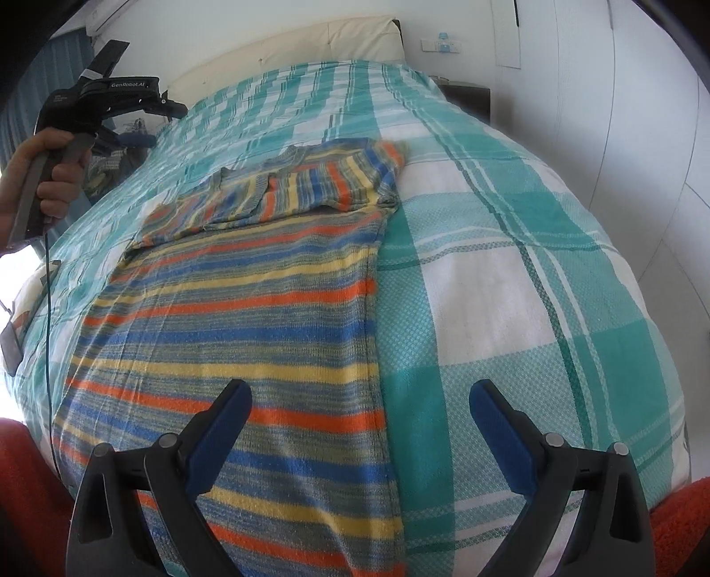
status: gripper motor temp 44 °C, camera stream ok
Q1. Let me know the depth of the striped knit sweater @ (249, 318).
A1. 180 mm

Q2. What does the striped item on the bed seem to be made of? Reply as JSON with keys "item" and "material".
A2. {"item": "striped item on the bed", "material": "knit fabric"}

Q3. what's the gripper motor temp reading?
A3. 44 °C

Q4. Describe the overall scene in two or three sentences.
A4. A bed with a teal and white checked cover fills most of the view, with a striped multicolour knit item laid out on it. A hand at the left holds a black gripper device, and another pair of black and blue gripper fingers shows at the bottom. White cupboard doors run along the right side and a cream headboard is at the back.

